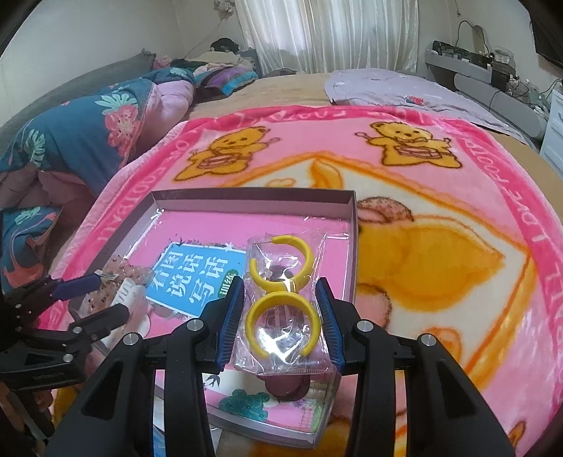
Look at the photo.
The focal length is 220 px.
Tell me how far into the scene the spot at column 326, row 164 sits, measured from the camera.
33.3 centimetres
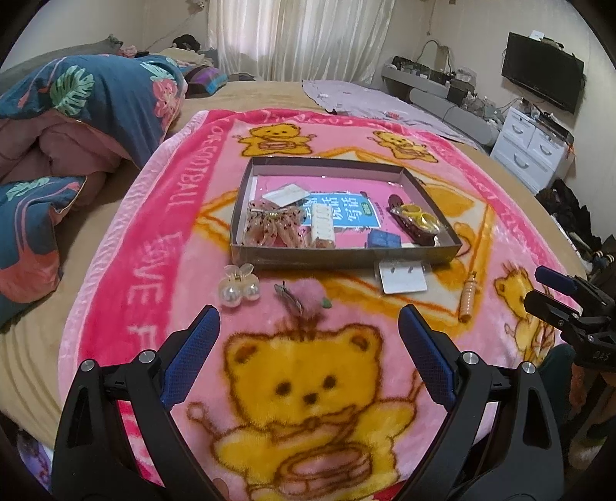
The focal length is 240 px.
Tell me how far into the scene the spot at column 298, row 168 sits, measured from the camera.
42.0 centimetres
